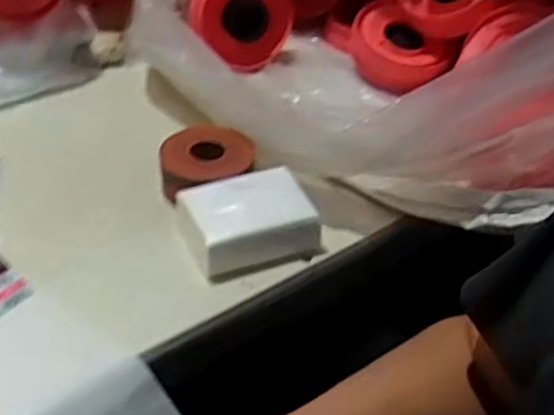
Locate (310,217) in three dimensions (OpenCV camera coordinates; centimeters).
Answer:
(3.1, 0.9, 68.0)

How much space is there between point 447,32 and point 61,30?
49.7 centimetres

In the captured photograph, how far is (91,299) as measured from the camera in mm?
640

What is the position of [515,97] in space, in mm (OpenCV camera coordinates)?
(208, -96, 637)

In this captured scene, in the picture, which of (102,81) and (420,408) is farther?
(102,81)

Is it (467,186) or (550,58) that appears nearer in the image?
(550,58)

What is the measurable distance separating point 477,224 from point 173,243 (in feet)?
0.96

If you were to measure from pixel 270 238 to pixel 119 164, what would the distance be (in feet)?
0.79

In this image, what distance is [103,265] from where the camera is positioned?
27.02 inches

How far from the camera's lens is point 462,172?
67.5cm

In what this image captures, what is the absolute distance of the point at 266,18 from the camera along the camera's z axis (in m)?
0.94

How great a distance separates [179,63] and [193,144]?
13.6 centimetres

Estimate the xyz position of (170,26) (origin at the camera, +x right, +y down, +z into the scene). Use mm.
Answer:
(-128, -217, 864)

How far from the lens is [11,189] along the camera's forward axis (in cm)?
75.0

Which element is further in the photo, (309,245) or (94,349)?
(309,245)

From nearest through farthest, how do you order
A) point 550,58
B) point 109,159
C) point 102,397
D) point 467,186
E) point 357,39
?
1. point 102,397
2. point 550,58
3. point 467,186
4. point 109,159
5. point 357,39

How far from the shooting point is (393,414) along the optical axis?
42.9 centimetres

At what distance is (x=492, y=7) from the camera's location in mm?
867

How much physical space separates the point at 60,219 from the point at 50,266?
0.08m

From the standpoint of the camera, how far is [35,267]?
67.9cm

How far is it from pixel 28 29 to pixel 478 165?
2.007ft

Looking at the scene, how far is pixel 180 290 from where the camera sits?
2.141 ft

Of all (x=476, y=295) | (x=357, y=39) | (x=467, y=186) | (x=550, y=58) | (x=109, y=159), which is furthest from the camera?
(x=357, y=39)
